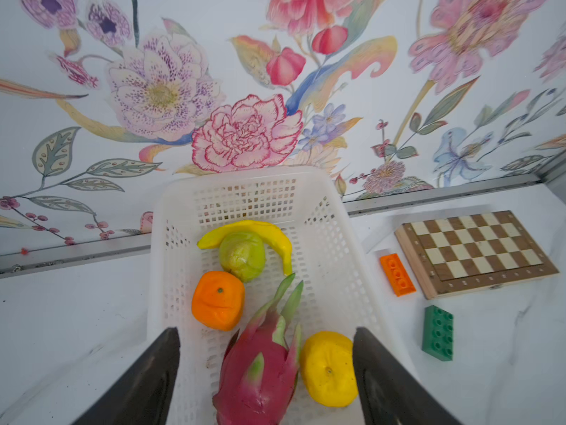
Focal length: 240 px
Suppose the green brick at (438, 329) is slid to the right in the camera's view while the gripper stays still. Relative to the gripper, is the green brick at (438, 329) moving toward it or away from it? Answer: away from it
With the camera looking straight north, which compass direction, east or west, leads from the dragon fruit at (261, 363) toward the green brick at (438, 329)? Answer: east
